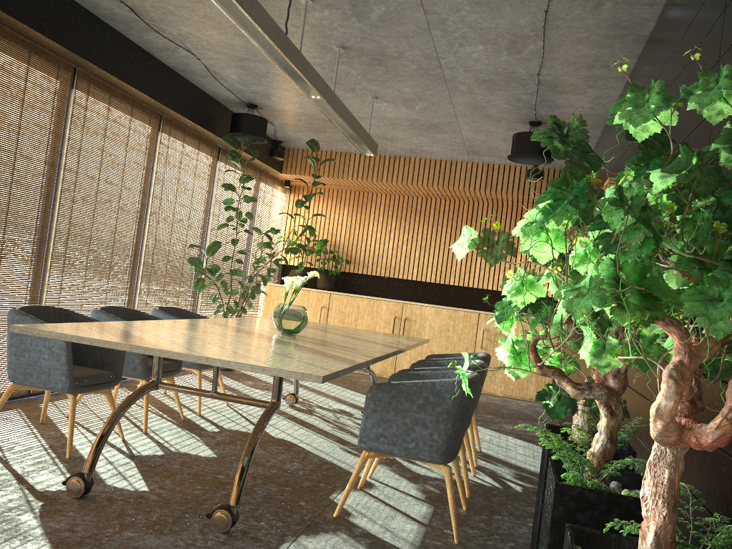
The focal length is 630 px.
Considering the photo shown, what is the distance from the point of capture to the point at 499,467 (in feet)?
17.9

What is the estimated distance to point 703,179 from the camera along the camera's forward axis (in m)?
1.08

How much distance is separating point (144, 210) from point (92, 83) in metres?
1.54

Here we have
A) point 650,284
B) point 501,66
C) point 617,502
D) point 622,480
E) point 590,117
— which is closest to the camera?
point 650,284

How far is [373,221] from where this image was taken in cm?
1109

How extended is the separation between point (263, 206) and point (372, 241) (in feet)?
6.51

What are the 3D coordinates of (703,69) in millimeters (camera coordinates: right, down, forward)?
(716, -435, 1348)

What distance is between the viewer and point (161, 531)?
3267mm

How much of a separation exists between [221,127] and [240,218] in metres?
1.30

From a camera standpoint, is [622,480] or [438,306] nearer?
[622,480]

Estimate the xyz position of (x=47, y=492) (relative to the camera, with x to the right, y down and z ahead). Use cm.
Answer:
(-180, 124, 359)

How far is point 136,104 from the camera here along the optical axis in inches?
267

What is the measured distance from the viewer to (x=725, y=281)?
1104 mm

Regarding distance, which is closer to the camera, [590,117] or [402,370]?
[402,370]

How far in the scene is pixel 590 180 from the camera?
1342 mm

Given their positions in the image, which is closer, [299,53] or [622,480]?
[622,480]

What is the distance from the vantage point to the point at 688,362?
4.09 feet

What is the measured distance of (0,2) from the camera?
467 centimetres

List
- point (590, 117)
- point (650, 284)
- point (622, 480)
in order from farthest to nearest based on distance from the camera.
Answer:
point (590, 117) → point (622, 480) → point (650, 284)

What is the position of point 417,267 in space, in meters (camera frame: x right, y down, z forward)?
(0.87, -0.12, 10.84)

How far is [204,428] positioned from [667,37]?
15.0 ft

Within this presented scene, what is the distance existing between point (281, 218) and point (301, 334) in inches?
239

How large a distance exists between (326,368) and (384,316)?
22.8 feet
